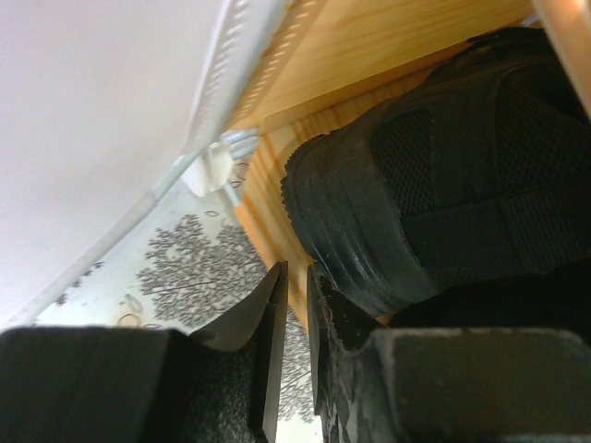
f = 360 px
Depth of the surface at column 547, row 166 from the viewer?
88 mm.
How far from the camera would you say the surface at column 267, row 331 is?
78 mm.
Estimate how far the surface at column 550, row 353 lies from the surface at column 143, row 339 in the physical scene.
37 mm.
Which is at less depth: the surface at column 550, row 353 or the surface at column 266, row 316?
The surface at column 550, row 353.
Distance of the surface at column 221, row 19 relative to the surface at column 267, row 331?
63 mm.
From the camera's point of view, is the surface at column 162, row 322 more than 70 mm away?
Yep.
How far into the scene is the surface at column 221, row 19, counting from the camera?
67 mm.
